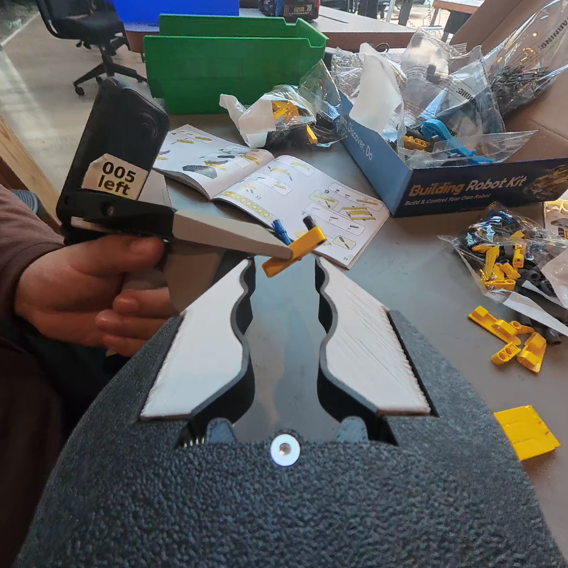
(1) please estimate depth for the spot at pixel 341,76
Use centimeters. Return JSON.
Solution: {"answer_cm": 42.6}
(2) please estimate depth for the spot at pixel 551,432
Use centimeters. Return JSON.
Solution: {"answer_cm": 16.1}
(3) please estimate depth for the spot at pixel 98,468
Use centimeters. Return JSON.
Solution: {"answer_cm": 5.2}
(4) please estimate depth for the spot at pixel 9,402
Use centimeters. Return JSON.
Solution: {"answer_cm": 20.2}
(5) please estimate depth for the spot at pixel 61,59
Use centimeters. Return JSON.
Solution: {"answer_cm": 326.8}
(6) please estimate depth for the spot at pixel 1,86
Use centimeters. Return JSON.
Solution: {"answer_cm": 264.3}
